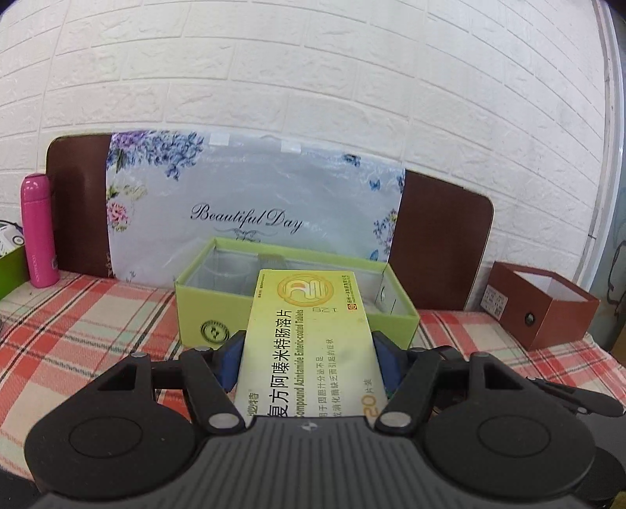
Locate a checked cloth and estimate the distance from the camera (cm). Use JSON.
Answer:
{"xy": [90, 325], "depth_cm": 30.8}

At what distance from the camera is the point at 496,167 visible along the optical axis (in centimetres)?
46.9

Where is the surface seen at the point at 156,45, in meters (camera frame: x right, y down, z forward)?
(-0.250, -0.360, 0.326)

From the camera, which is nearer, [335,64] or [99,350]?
[99,350]

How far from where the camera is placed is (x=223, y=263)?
447 millimetres

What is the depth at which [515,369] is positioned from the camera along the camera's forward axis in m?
0.365

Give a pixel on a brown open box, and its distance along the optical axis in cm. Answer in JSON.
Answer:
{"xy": [544, 309], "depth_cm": 38.3}

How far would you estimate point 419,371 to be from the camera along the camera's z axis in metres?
0.082

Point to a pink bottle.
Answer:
(37, 231)

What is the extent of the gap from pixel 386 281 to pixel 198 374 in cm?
38.5

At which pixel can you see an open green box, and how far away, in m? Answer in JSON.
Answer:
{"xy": [207, 302], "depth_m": 0.298}

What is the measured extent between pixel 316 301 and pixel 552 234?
73.8 centimetres

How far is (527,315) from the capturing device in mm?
422

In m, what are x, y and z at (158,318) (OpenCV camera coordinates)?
(-0.210, 0.075, 0.364)

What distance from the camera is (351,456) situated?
0.050 meters

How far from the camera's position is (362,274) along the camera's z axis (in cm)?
45.8

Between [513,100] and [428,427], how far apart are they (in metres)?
0.654

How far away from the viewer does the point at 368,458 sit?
49 mm

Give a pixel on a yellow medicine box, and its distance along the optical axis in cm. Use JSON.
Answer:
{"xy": [309, 333], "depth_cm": 13.9}

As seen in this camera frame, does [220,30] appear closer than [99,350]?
No

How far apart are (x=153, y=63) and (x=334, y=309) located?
478 millimetres

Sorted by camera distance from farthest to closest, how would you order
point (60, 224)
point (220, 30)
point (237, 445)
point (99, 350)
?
point (60, 224) > point (220, 30) > point (99, 350) > point (237, 445)
